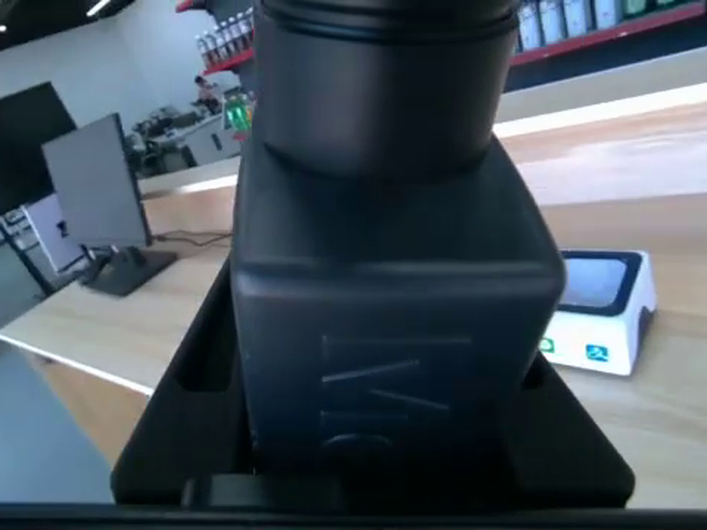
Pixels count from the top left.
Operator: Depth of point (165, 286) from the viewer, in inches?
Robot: 37.6 inches.
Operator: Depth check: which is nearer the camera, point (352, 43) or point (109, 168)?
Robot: Point (352, 43).
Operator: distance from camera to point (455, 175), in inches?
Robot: 2.6 inches.
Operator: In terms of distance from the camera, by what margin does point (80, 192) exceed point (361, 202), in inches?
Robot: 42.4 inches.
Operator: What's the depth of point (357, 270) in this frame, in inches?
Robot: 2.1 inches.
